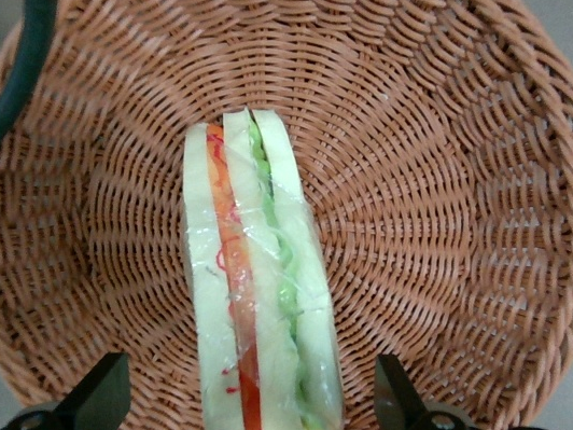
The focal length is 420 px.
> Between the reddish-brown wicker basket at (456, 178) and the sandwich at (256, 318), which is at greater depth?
The reddish-brown wicker basket.
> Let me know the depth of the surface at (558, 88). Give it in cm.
17.5 cm.
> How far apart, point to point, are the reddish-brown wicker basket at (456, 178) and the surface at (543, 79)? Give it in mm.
64 mm.
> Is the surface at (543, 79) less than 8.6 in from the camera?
Yes.
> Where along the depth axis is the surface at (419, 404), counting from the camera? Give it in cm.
11.4 cm.
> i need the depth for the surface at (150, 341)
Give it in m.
0.240 m.
